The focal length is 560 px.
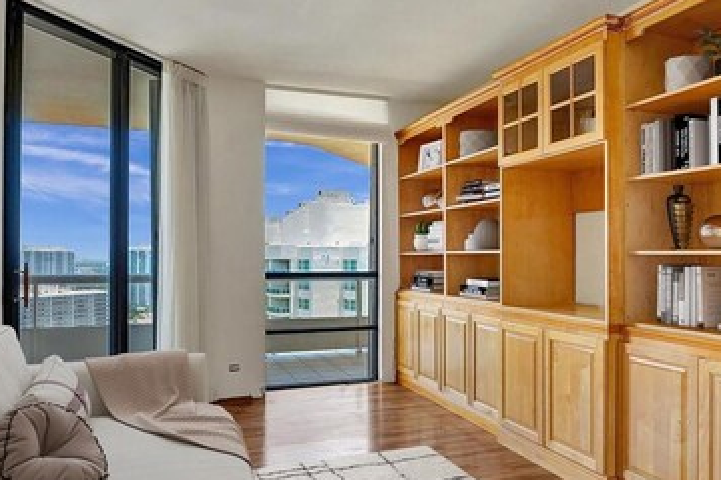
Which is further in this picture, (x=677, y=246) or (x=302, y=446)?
(x=302, y=446)

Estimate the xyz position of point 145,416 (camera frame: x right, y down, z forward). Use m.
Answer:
(-0.94, 0.77, 2.41)

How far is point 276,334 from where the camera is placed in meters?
5.03

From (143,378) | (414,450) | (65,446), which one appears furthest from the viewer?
(414,450)

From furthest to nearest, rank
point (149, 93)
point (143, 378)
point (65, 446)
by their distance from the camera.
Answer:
point (149, 93), point (143, 378), point (65, 446)

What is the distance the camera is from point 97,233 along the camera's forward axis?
11.9 ft

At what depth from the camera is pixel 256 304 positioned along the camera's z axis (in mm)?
4657

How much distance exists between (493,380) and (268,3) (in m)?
2.70

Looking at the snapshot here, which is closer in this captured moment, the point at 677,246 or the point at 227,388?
the point at 677,246

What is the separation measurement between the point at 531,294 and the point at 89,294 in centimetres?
287

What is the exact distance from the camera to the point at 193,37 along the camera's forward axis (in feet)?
12.2

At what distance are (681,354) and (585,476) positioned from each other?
843 millimetres

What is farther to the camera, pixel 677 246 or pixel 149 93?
pixel 149 93

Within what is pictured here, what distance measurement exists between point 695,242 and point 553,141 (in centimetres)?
90

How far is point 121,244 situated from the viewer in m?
3.78

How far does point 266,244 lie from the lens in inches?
194

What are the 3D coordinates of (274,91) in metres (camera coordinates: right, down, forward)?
(-0.75, -1.28, 4.86)

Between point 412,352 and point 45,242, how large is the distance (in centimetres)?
296

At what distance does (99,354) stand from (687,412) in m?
3.37

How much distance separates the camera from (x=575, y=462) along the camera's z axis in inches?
114

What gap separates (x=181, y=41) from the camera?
3779 millimetres

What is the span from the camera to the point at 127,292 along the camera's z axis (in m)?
3.84

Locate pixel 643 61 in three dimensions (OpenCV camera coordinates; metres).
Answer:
(1.43, -0.90, 2.87)
